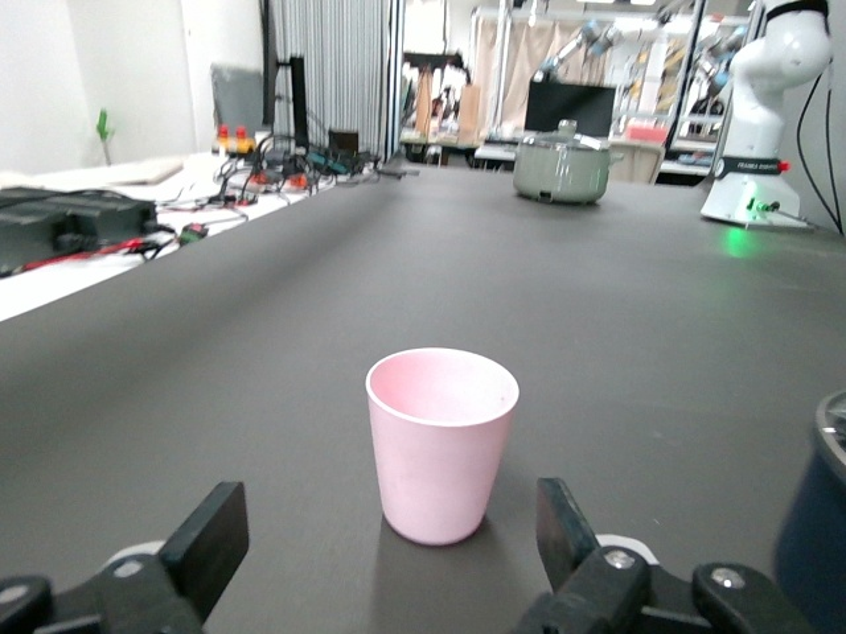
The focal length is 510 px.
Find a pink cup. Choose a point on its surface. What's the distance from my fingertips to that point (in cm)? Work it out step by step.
Where the fingertips would meet: pixel (395, 515), depth ≈ 16.4 cm
Pink cup: pixel (442, 403), depth ≈ 28.5 cm
Ahead = object depth - fingertip depth = 28.5 - 16.4 = 12.1 cm
Right of the fingertips ≈ 1.9 cm
Down from the fingertips ≈ -1.7 cm
Distance = √(ahead² + right² + down²) = √(12.1² + 1.9² + (-1.7)²) = 12.4 cm
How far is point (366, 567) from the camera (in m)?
0.247
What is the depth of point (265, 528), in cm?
26.5
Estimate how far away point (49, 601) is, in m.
0.099
